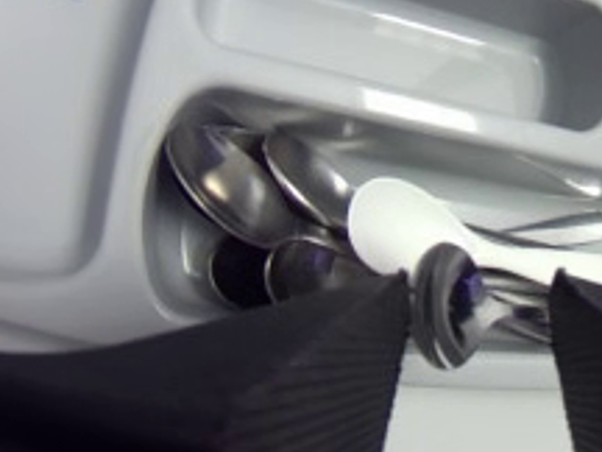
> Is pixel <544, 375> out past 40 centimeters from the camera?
No
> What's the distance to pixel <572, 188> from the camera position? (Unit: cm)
Approximately 19.0 centimeters
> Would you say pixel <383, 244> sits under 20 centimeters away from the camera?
Yes
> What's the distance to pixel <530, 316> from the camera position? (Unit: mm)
Approximately 180 millimeters
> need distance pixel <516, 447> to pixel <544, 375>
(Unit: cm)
Approximately 4.6 centimeters
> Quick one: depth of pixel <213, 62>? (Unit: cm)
Approximately 15.0 centimeters
